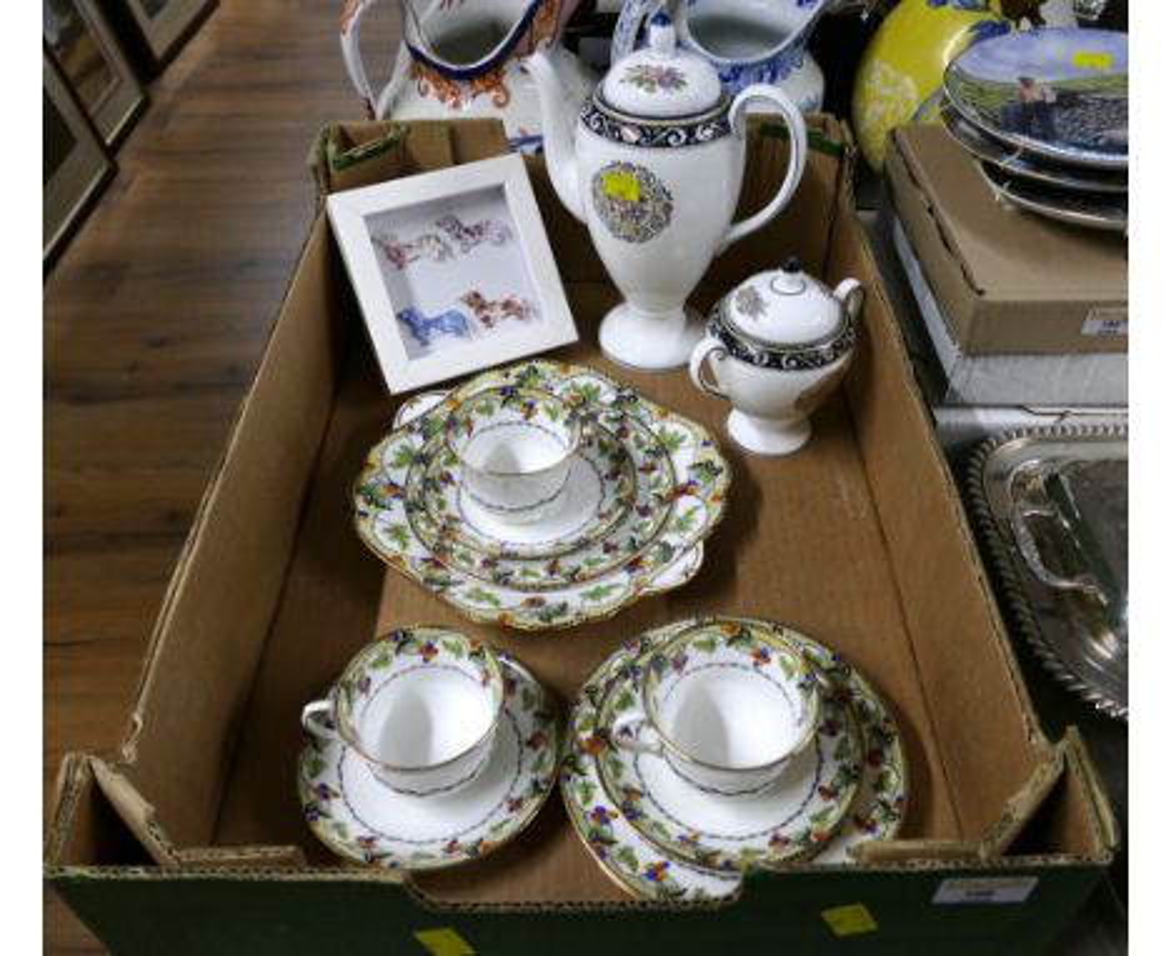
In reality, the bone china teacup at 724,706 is 10 cm wide.
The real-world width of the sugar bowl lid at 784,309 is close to 7 cm.
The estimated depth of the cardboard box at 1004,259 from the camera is 91 cm.
